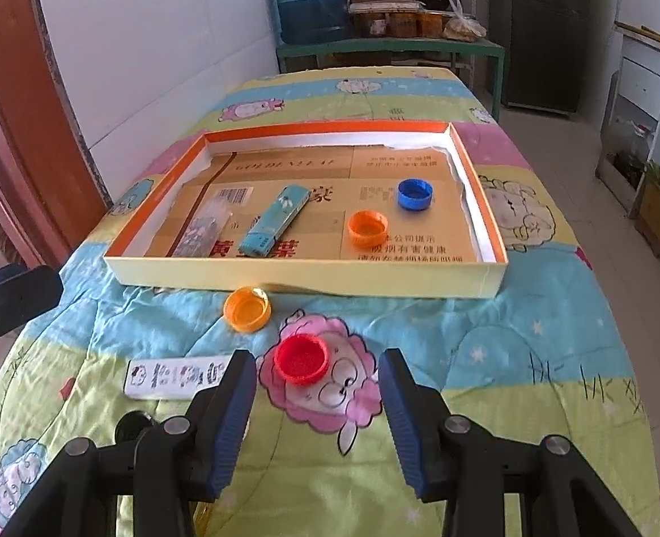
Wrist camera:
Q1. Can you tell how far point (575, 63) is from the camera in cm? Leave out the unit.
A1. 152

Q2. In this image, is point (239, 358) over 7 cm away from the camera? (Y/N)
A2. Y

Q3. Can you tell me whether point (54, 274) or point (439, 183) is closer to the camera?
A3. point (54, 274)

